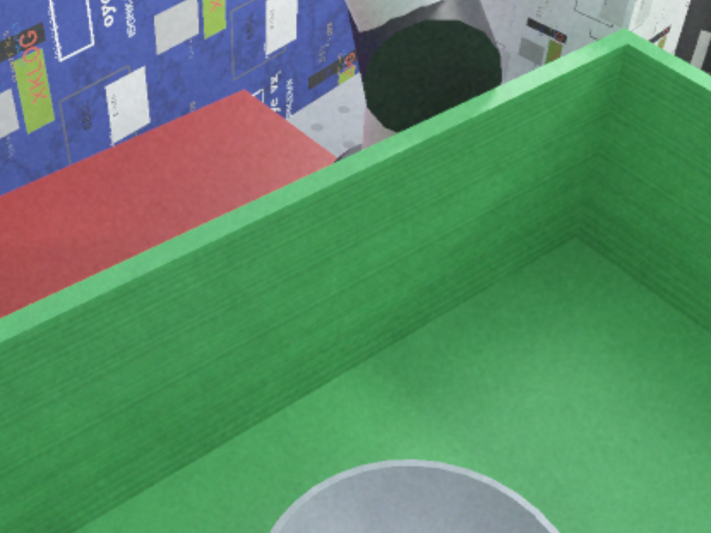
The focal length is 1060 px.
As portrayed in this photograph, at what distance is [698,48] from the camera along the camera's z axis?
0.638 meters

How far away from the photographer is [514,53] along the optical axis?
58.1 centimetres

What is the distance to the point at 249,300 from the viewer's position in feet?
1.331

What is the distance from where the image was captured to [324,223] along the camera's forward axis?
0.409m

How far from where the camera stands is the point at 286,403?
46.7 centimetres

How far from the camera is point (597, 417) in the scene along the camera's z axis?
1.556ft

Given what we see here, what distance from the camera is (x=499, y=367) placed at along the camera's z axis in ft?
1.617

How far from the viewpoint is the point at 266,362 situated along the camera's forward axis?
1.436ft
